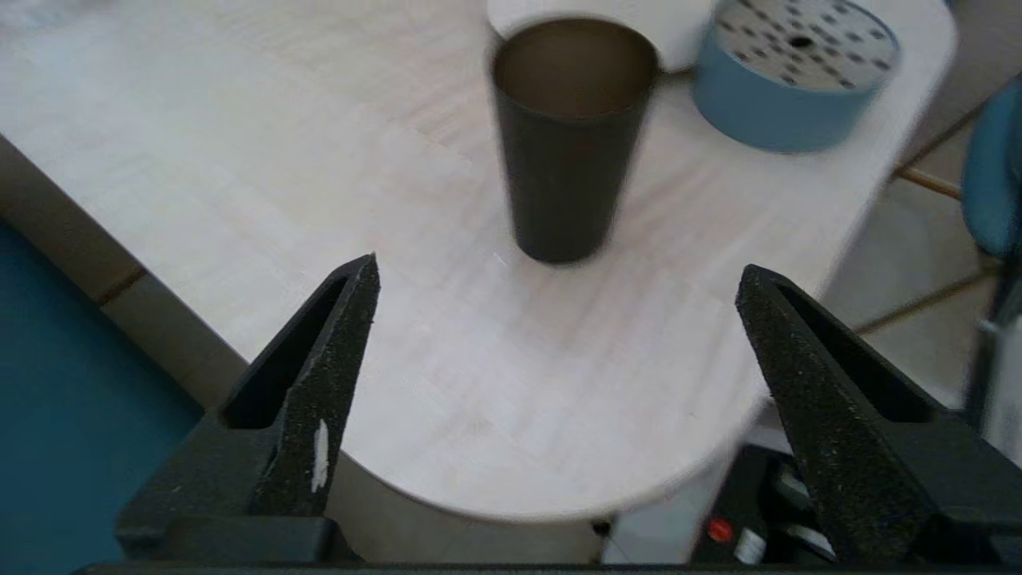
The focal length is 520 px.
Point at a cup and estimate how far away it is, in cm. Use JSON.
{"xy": [572, 70], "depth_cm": 27.0}
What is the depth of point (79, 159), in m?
0.40
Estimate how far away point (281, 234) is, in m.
0.35
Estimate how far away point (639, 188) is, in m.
0.36
